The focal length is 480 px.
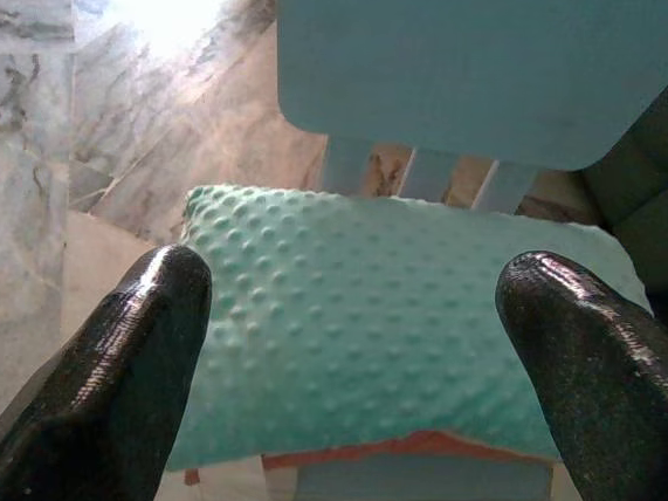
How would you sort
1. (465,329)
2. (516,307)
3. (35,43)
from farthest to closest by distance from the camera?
(35,43) → (465,329) → (516,307)

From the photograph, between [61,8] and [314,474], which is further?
[61,8]

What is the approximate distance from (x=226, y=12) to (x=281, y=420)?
1260mm

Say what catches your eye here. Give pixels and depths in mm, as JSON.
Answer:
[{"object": "pillow", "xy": [369, 315], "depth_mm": 352}]

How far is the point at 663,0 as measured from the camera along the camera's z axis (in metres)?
0.384

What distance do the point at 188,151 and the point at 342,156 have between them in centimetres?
62.5

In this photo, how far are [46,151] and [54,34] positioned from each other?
37.4cm

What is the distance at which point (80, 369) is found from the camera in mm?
62

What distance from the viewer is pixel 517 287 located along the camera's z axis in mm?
96

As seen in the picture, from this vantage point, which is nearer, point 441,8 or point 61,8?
point 441,8

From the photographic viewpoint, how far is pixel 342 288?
361mm

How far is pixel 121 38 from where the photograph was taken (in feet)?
3.774

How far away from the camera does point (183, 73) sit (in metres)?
1.128

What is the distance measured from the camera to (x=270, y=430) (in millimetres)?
329

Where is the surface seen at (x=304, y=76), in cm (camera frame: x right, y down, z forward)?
(-2.5, -14.9, 40.9)

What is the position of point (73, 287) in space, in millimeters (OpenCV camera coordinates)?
(-442, 62, 807)

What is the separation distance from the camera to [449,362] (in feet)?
1.126

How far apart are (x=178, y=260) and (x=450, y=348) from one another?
0.290 m
